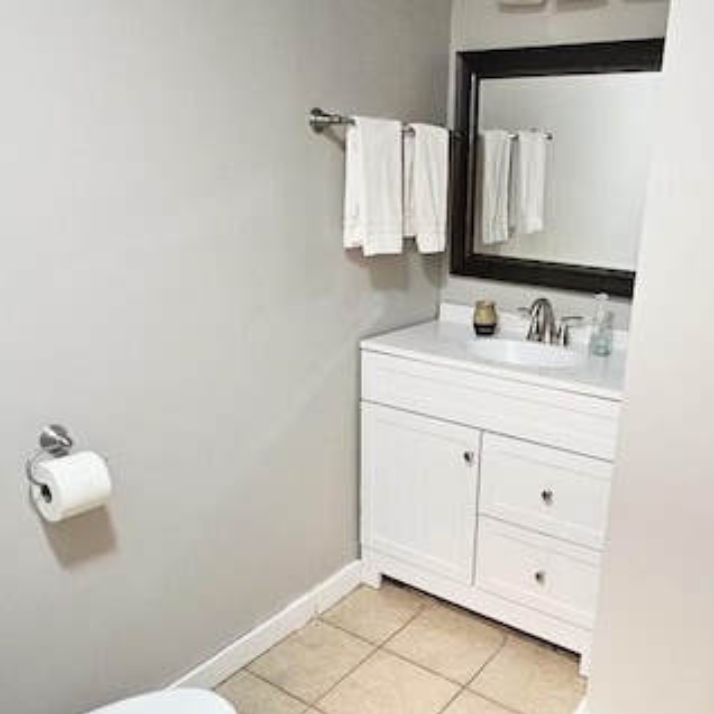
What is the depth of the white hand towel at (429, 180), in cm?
212.7
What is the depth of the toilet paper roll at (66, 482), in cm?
135.3
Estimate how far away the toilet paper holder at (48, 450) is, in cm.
140.7
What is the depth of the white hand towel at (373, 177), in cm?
196.9
